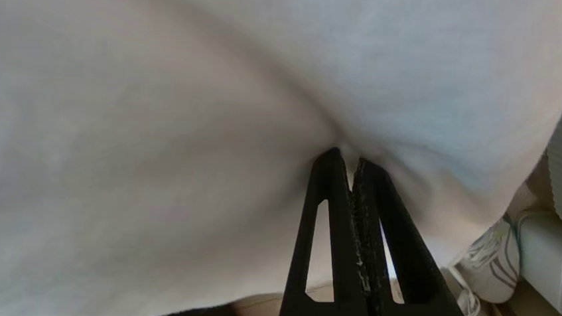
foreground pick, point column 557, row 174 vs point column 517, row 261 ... Point column 557, row 174
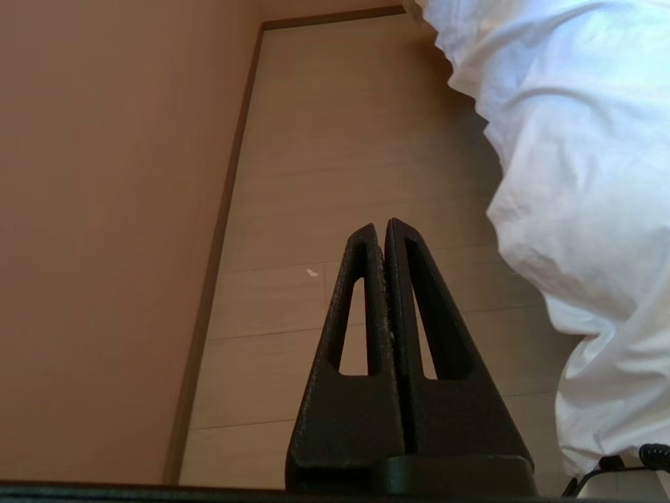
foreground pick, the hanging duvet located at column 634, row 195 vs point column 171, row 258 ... The hanging duvet located at column 634, row 195
